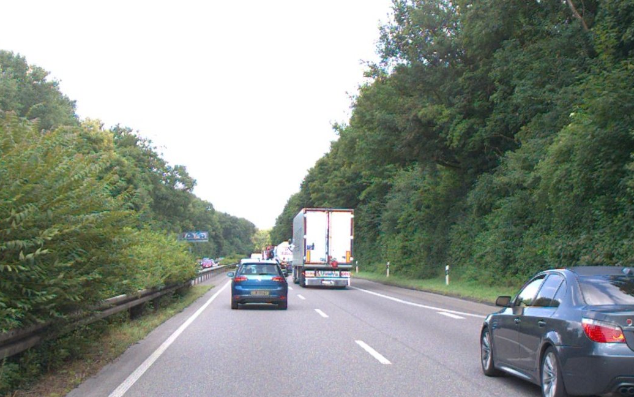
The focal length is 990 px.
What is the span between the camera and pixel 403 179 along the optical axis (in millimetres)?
75285

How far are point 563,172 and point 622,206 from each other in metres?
2.41

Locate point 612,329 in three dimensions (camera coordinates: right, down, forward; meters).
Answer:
(2.66, 1.13, 8.99)

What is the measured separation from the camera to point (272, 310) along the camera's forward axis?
28407mm

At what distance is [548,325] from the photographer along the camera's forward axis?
35.4 ft

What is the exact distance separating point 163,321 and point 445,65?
35959 mm

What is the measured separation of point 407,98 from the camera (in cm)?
5786

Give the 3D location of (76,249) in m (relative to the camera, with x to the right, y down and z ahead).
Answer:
(-2.84, 0.57, 11.55)

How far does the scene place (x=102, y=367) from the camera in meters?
13.6

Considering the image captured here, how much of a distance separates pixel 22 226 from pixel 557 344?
5.67 m

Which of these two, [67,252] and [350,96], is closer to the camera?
[67,252]

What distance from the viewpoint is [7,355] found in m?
9.91

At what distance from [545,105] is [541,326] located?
29.9 metres

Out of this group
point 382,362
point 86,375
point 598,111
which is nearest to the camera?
point 86,375

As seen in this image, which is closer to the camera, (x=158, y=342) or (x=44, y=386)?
(x=44, y=386)

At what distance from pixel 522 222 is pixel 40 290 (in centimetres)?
3591

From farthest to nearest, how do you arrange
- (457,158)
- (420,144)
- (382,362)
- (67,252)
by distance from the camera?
(457,158), (420,144), (382,362), (67,252)

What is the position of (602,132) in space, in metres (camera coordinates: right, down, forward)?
(8.78, -1.94, 30.93)

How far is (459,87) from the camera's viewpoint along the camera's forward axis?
2203 inches

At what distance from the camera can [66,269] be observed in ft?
40.4

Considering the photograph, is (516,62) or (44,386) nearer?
(44,386)

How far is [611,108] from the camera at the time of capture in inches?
1301

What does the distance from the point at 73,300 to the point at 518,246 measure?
33007 mm
